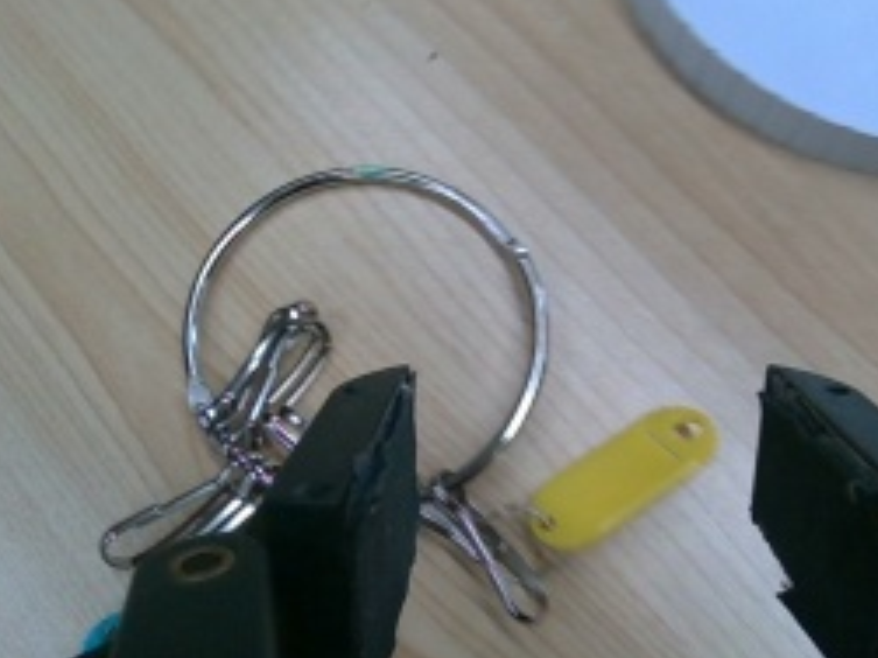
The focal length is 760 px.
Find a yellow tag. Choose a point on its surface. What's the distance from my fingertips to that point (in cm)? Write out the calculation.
Where the fingertips would meet: pixel (583, 439), depth ≈ 11.2 cm
Yellow tag: pixel (624, 477), depth ≈ 17.1 cm
Ahead = object depth - fingertip depth = 17.1 - 11.2 = 5.9 cm
Right of the fingertips ≈ 1.4 cm
Down from the fingertips ≈ 1.3 cm
Distance = √(ahead² + right² + down²) = √(5.9² + 1.4² + 1.3²) = 6.2 cm
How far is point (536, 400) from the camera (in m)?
0.18
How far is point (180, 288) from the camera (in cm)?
18.7
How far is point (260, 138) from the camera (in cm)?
19.9
